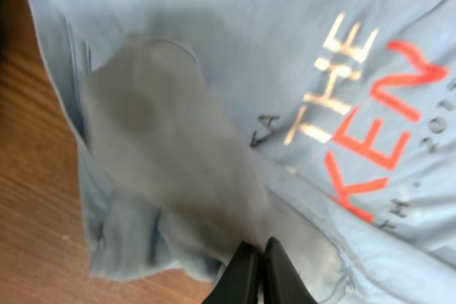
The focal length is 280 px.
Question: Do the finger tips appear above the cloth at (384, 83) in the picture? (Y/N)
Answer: N

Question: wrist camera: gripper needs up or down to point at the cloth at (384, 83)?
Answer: up

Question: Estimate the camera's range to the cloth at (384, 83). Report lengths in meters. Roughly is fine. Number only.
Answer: 0.20

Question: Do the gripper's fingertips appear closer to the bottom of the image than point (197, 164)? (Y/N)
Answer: Y

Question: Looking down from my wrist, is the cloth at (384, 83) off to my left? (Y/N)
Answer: N

